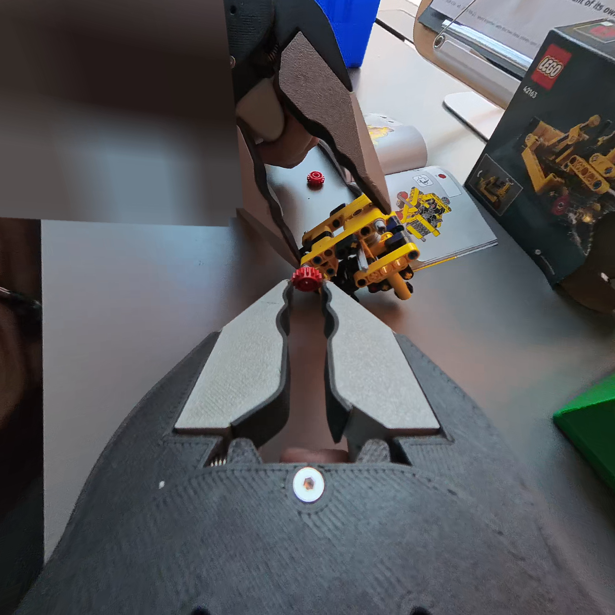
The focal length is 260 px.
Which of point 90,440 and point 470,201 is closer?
point 90,440

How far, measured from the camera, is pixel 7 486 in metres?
0.234

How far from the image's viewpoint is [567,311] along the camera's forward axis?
20.9 cm

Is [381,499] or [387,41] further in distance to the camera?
[387,41]

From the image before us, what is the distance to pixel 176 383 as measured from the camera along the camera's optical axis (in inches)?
2.94

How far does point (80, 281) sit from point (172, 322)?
0.079 metres

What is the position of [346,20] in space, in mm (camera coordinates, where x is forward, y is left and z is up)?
(354, -54, 394)

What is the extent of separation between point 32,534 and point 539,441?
39.9 cm

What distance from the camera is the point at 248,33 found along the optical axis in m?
0.134

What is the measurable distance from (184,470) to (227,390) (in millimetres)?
21

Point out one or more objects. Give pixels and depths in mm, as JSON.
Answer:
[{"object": "open instruction booklet", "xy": [432, 206], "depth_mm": 246}, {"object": "small red gear", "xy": [305, 279], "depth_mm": 146}, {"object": "blue bin", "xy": [349, 30], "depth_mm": 364}]

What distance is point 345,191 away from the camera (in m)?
0.263

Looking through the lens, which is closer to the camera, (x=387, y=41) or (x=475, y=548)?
(x=475, y=548)

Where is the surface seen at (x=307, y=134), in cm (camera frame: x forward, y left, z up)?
(18.6, 0.0, 12.5)

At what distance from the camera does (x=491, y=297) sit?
0.211 meters

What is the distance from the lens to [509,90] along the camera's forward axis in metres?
0.247

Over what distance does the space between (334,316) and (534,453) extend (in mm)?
160

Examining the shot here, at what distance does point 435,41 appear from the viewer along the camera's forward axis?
288 millimetres
